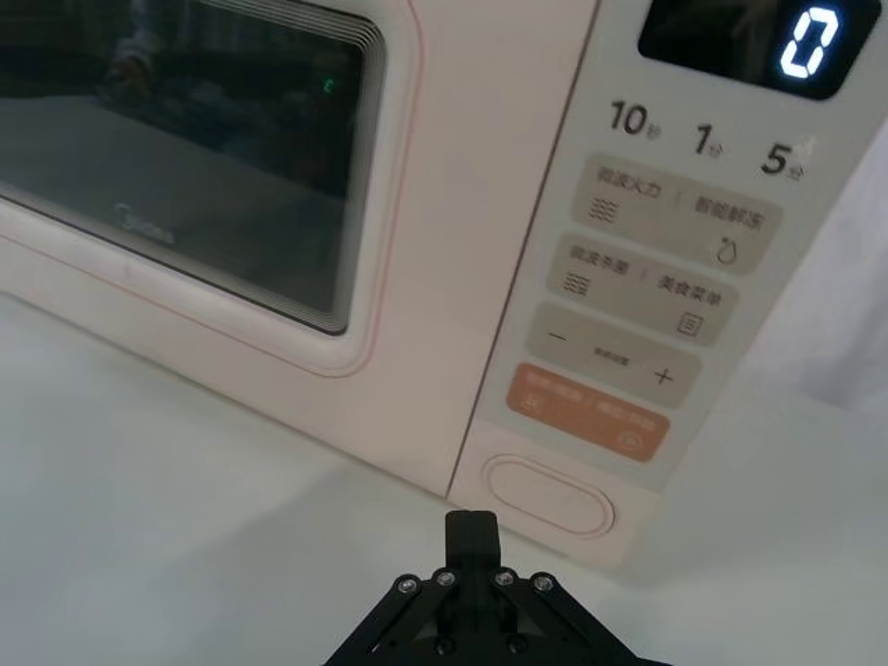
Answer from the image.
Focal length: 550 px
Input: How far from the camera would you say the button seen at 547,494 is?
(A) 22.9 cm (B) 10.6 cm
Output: A
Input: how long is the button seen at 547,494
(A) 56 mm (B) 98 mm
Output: A
